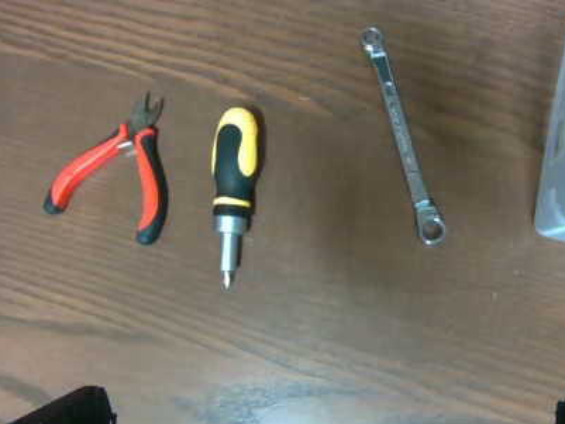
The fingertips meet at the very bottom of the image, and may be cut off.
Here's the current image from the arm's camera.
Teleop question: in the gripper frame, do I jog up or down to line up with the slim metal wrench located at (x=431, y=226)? Down.
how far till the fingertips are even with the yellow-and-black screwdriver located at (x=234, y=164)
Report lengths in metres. 0.224 m.
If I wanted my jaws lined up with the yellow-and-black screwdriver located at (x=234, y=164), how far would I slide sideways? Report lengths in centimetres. 6.6 cm to the left.
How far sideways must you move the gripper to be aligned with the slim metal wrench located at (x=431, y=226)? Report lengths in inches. 2.6 in to the right.
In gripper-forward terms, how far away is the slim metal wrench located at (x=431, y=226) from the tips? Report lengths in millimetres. 222 mm.
